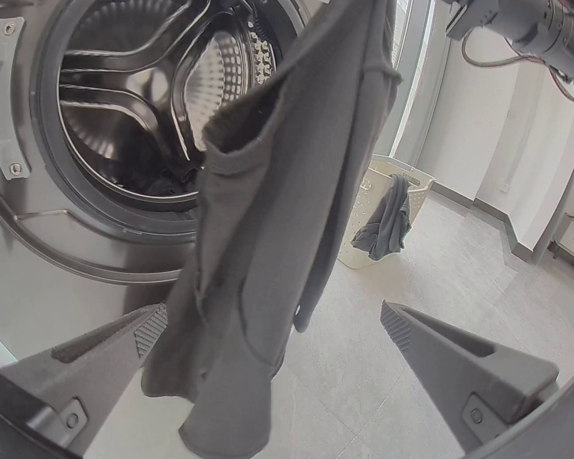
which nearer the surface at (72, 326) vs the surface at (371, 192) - The surface at (72, 326).
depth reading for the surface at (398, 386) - 46.7 cm.
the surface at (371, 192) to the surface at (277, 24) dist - 53.6 cm.
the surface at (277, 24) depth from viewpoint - 21.3 cm.
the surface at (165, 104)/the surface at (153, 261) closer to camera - The surface at (153, 261).
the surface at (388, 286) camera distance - 77.1 cm.
